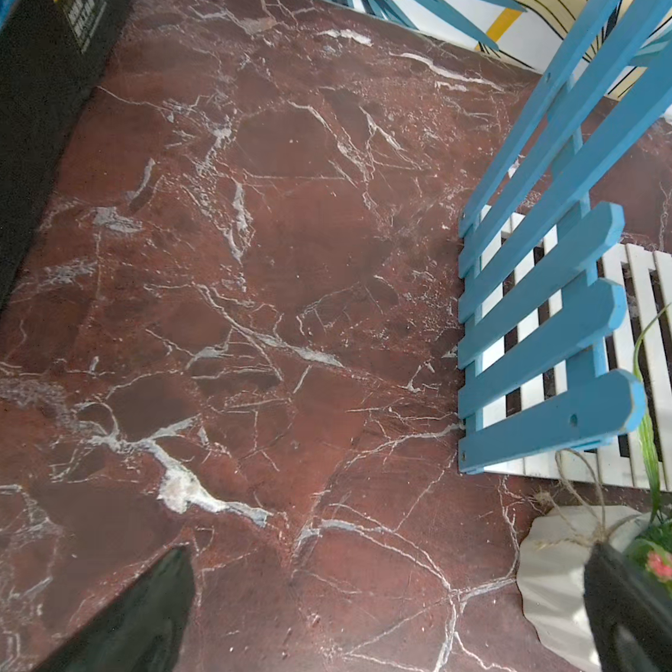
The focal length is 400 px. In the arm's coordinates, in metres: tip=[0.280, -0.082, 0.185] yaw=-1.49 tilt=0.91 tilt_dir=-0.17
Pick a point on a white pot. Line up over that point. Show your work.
White pot: at (549, 575)
Going straight down, the gripper lands at: (306, 531)
Gap right in the image ~ 0.143 m
Gap up in the image ~ -0.023 m
Image right, in the arm's axes = (cos(yaw), sin(yaw)) = (cos(-1.49), sin(-1.49)) = (0.081, -0.997)
Image up, in the arm's axes = (-sin(yaw), cos(yaw)) = (0.997, 0.081)
Move = gap right * image right + gap up * image up = 0.143 * (0.081, -0.997) + (-0.023) * (0.997, 0.081) = (-0.011, -0.144) m
Goal = tip + move = (0.280, -0.082) + (-0.011, -0.144) = (0.269, -0.226) m
Length of the move = sqrt((-0.011)**2 + (-0.144)**2) = 0.144 m
Lined up before the move (within 0.02 m)? 0.144 >= 0.02, so no
